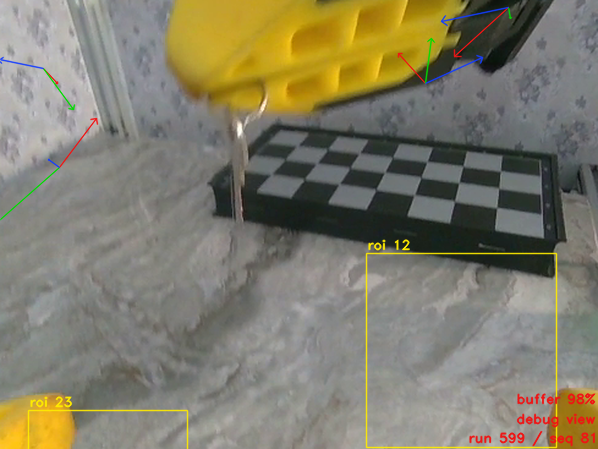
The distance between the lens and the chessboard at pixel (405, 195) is 484 mm.
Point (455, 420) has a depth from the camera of 322 mm.
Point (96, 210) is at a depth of 566 mm.
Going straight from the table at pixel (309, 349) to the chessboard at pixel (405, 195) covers 194 mm.
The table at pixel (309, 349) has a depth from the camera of 377 mm.
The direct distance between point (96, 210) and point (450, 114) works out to 447 mm.
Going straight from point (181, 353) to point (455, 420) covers 208 mm.
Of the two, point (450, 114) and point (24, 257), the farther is point (450, 114).
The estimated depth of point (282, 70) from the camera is 94 mm.
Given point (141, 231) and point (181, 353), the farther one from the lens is point (141, 231).
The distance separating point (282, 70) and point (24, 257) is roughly 487 mm.
